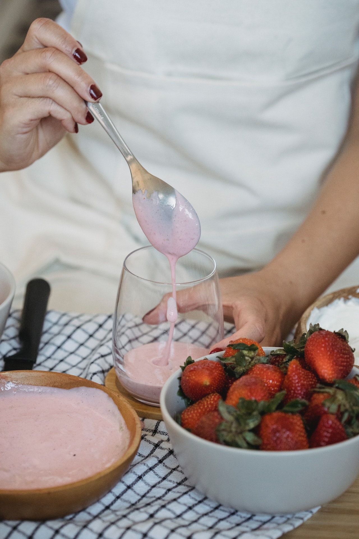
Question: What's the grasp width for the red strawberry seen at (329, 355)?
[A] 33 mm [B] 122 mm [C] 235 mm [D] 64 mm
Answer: [A]

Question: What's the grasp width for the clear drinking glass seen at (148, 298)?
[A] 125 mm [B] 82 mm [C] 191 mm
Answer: [B]

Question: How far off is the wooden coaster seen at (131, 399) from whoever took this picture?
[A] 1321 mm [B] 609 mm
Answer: [B]

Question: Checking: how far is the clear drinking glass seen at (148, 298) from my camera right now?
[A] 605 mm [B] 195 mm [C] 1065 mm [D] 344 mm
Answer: [A]

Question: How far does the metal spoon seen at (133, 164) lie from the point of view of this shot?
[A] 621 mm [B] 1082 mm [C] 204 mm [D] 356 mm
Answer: [A]

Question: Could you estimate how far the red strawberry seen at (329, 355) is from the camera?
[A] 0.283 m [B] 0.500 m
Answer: [B]

